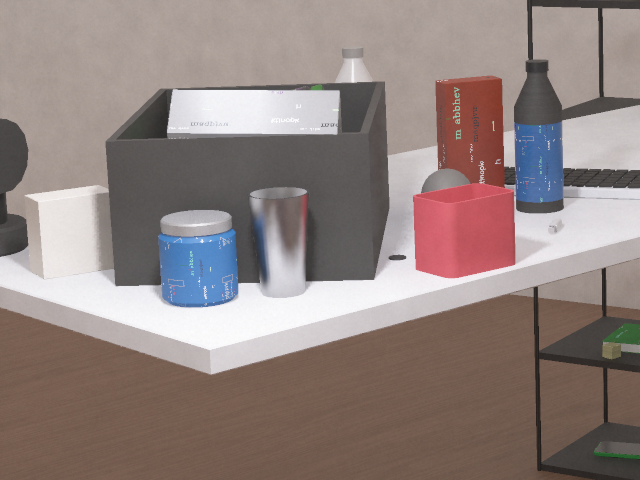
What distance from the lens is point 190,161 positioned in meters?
2.265

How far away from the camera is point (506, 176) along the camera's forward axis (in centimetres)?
275.1

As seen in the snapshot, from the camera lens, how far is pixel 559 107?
2570 millimetres

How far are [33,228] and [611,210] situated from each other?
753mm

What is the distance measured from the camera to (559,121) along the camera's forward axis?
8.442 feet

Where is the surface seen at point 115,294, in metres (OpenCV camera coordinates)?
(-0.233, 0.062, 2.267)

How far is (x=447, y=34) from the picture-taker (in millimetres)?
5083

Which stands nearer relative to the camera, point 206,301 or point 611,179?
point 206,301

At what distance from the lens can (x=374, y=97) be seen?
249.8cm

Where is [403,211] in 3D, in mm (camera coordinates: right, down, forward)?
(111, -38, 2637)

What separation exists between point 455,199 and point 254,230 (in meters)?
0.269

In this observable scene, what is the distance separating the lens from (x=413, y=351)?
15.295 feet

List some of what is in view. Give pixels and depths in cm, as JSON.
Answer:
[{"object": "jar", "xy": [198, 258], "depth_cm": 217.4}, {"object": "cup", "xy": [280, 239], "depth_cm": 219.6}]

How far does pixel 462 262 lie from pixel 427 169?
0.658m

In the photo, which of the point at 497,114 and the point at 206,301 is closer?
the point at 206,301

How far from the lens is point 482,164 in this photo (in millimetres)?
2627

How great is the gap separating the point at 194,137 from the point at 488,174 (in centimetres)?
52.2

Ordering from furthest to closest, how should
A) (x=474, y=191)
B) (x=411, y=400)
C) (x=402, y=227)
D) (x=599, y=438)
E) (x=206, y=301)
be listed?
(x=411, y=400) → (x=599, y=438) → (x=402, y=227) → (x=474, y=191) → (x=206, y=301)
